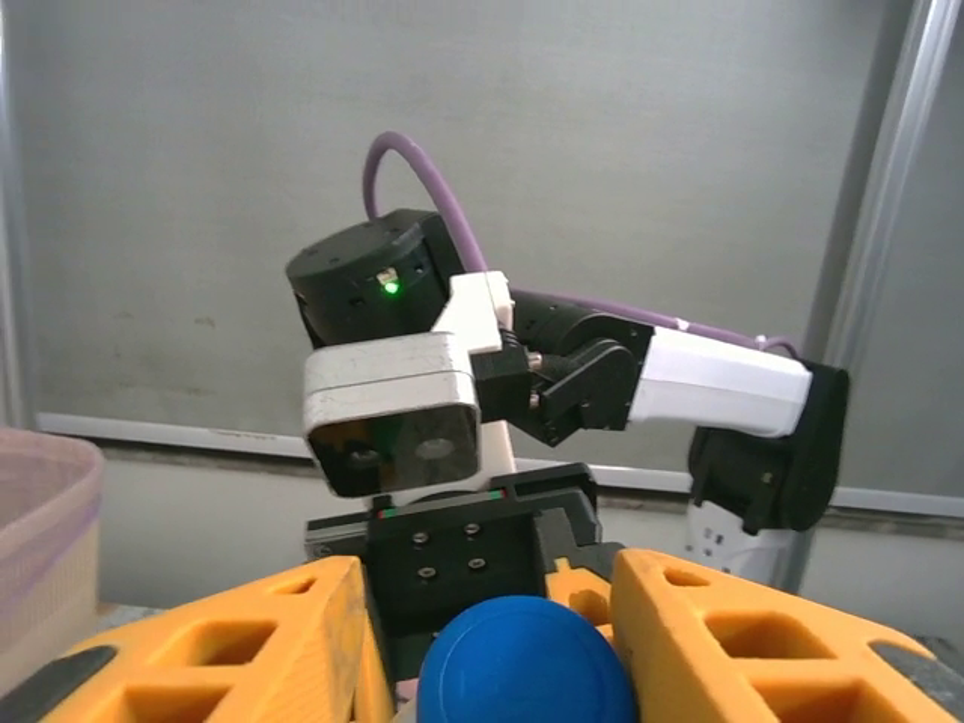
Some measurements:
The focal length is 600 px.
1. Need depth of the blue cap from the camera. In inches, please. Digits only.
3.1
